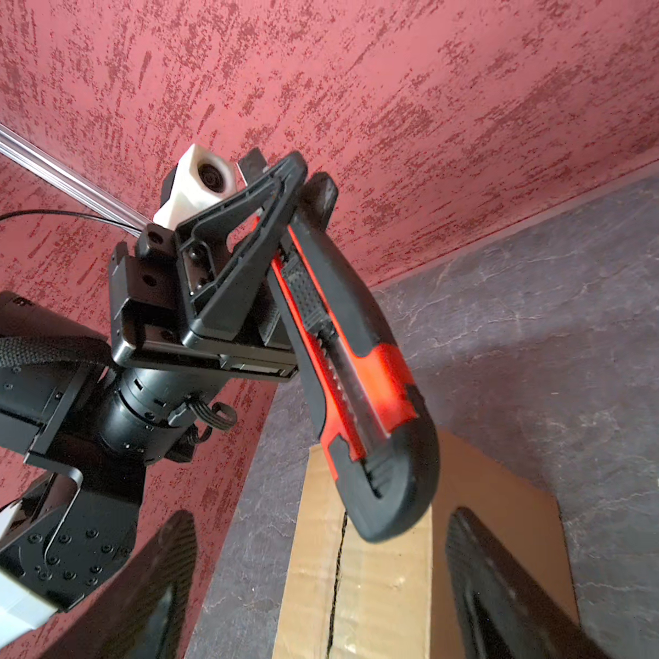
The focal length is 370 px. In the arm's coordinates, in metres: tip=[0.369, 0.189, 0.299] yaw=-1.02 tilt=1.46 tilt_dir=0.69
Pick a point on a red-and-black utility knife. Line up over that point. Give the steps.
Red-and-black utility knife: at (356, 377)
Going straight down, the gripper lands at: (376, 557)
Offset right in the picture ≈ 0.018 m, ignoring height (the point only appears left of the landing spot because of the viewpoint)
Offset up in the picture ≈ 0.041 m
Picture right, in the arm's axes = (cos(yaw), sin(yaw)) = (cos(-1.02), sin(-1.02)) = (0.523, -0.852)
Picture up, in the arm's axes = (-sin(yaw), cos(yaw)) = (0.852, 0.523)
Move = offset right * picture right + offset up * picture up = 0.018 * (0.523, -0.852) + 0.041 * (0.852, 0.523) = (0.044, 0.006) m
New position = tip + move = (0.369, 0.189) + (0.044, 0.006) = (0.413, 0.195) m
Distance to move = sqrt(0.044^2 + 0.006^2) = 0.044 m
Lined up to begin with (within 0.02 m)? 0.044 >= 0.02, so no
